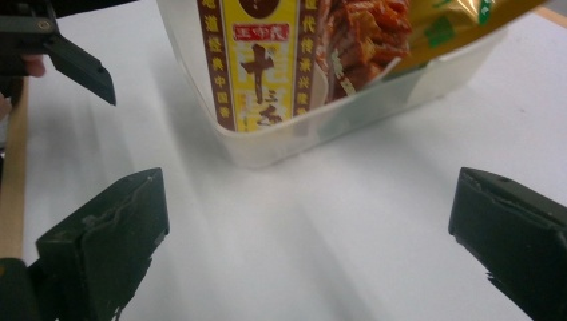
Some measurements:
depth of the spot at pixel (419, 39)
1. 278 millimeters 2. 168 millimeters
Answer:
2
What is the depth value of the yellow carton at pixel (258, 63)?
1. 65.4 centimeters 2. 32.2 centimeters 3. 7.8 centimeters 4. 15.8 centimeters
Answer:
4
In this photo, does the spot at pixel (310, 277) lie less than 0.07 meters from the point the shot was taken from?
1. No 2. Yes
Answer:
1
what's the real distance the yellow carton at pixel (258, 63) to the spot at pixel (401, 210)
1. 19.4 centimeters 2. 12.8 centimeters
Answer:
2
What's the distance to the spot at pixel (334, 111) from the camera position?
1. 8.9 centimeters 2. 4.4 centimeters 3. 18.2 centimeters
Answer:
3
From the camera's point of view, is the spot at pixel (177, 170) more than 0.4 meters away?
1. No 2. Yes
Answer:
1
